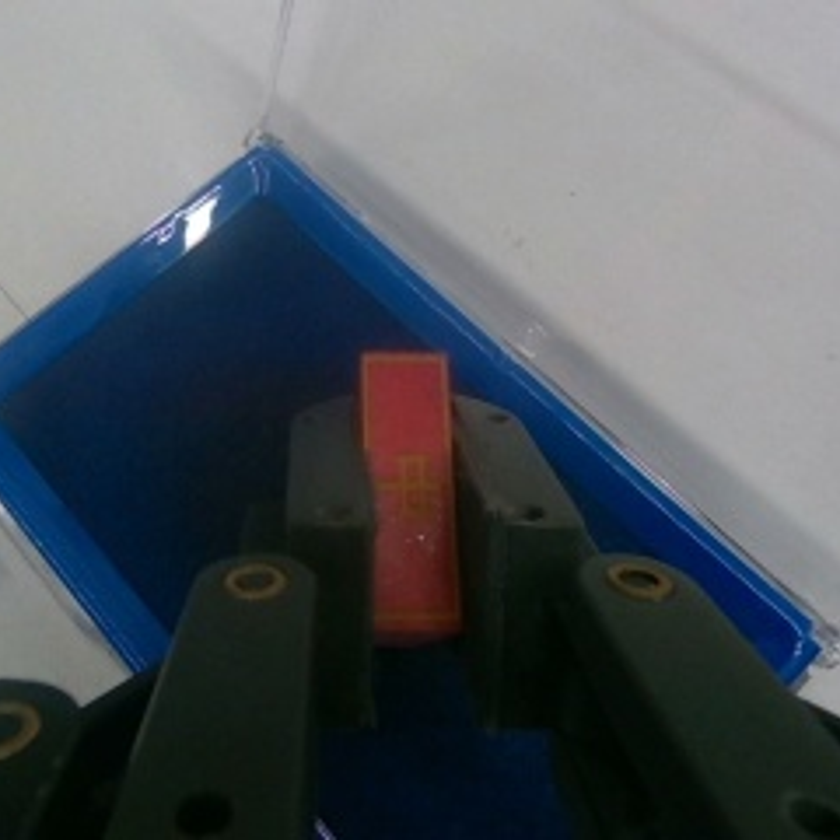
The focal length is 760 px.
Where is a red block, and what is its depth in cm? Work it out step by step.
Pixel: (407, 383)
Edges: (403, 356), (417, 643)
Apparent size = √((417 - 403)² + (643 - 356)²) = 287 px
True size ≈ 3.5 cm
Depth = focal length · true size / apparent size = 760 · 3.5 / 287 = 9.3 cm
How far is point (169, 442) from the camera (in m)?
0.133
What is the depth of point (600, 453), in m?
0.125
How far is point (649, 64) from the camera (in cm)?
17.4
